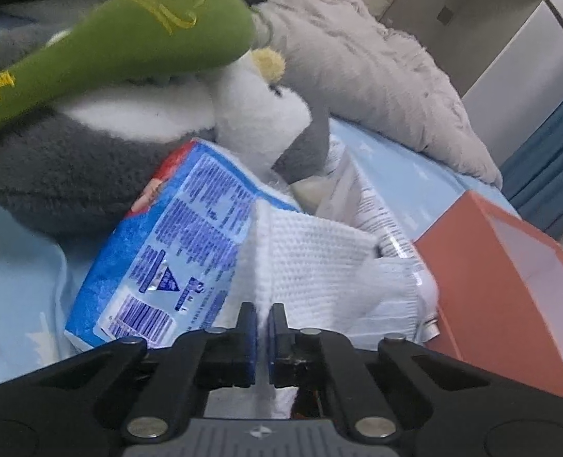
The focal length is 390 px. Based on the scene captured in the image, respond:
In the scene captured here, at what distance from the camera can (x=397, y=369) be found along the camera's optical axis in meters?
0.083

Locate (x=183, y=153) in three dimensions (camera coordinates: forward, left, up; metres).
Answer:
(0.219, 0.057, 0.044)

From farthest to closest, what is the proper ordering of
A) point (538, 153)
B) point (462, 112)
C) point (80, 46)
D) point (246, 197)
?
1. point (538, 153)
2. point (462, 112)
3. point (246, 197)
4. point (80, 46)

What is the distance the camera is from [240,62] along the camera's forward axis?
0.267 meters

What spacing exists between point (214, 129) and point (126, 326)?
14.9 cm

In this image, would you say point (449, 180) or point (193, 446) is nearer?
point (193, 446)

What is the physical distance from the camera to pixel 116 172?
0.191m

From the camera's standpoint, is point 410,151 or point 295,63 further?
point 410,151

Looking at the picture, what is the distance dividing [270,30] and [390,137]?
0.278 metres

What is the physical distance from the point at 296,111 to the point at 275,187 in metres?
0.079

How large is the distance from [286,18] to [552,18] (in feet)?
5.844

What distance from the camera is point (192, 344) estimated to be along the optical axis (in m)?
0.096

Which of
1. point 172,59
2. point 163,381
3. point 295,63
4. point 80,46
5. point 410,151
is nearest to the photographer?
point 163,381

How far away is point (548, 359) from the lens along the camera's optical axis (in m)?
0.238

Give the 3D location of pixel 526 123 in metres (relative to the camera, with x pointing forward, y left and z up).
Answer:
(1.939, -1.486, 0.622)

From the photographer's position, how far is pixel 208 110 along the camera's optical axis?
25.5 cm

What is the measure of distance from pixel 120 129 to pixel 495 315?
0.320 meters

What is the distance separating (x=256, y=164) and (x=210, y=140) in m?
0.038

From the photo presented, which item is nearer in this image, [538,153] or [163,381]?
[163,381]

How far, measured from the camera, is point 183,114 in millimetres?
235

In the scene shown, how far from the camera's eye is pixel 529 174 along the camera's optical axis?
204.4cm

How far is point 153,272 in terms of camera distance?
7.42 inches

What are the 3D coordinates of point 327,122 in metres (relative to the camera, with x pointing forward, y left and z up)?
(0.336, -0.042, 0.094)
